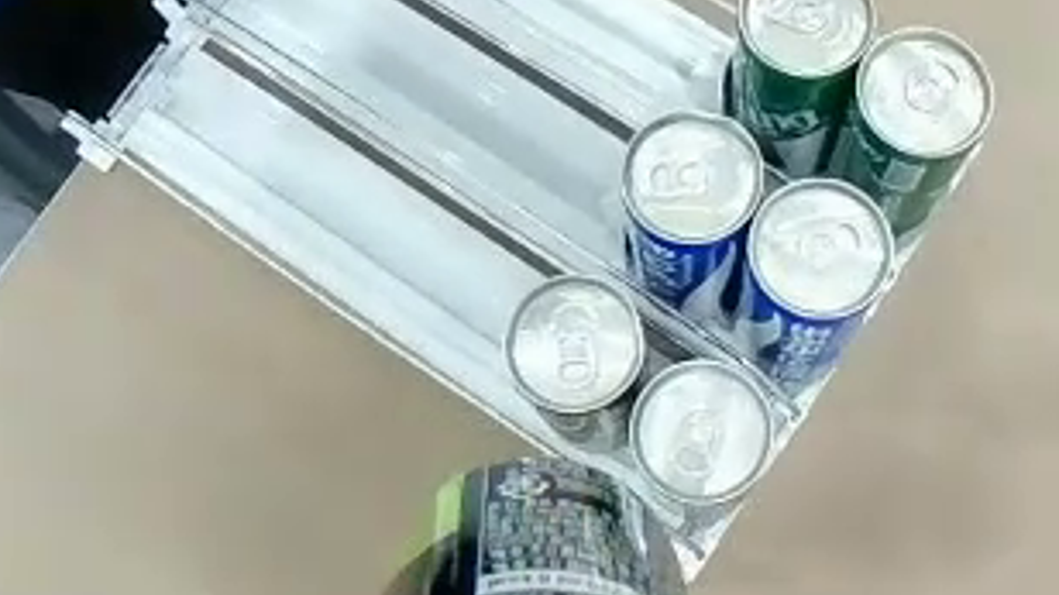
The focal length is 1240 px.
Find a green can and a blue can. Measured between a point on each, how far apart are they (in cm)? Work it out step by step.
Green can: at (802, 8), depth: about 44.6 cm
Blue can: at (820, 249), depth: about 42.9 cm
Offset in the image plane: about 9.3 cm
Depth offset = 44.6 - 42.9 = 1.7 cm
Straight-line distance = sqrt(offset in the image plane^2 + depth offset^2) = sqrt(9.3^2 + 1.7^2) = 9.5 cm
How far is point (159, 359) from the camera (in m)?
0.596
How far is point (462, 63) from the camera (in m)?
0.600
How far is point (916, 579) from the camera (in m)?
0.545
